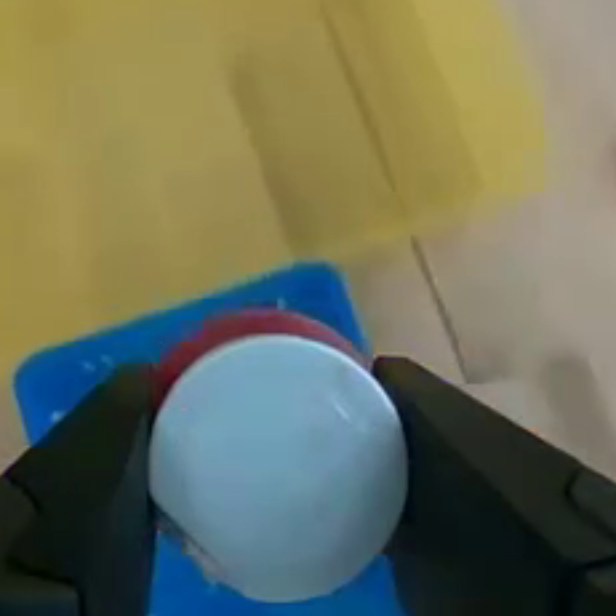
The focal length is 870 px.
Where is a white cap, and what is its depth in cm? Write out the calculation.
Location: (276, 438)
Endpoints: (208, 353), (356, 575)
Size in the image = √((356 − 208)² + (575 − 353)²) = 267 px
Physical size ≈ 2.7 cm
Depth = focal length × physical size ÷ size in the image = 870 × 2.7 ÷ 267 = 8.8 cm
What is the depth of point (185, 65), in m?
0.359
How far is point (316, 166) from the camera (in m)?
0.342
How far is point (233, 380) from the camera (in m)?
0.091
